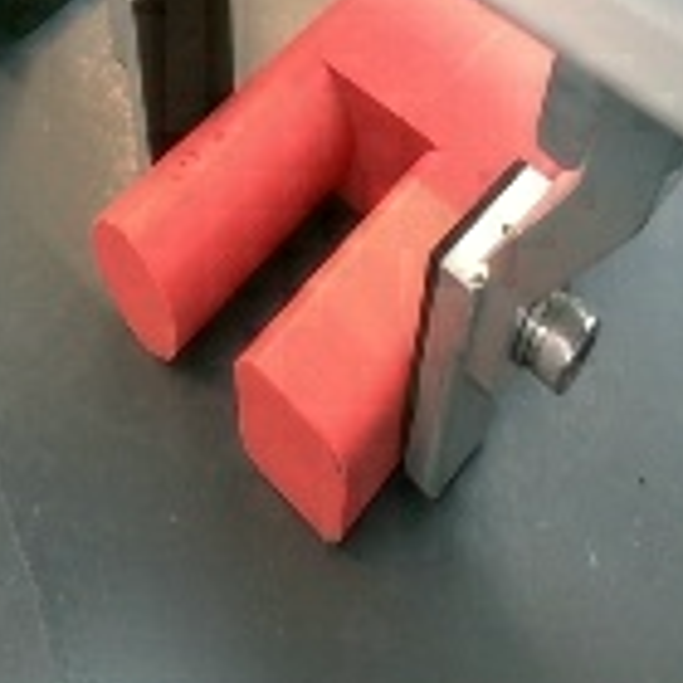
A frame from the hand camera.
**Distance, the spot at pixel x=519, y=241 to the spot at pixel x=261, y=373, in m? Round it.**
~0.04 meters

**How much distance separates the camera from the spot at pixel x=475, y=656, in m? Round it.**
~0.12 meters

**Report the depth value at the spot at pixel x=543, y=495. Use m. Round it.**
~0.14 meters

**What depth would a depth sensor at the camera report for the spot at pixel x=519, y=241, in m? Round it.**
~0.11 meters

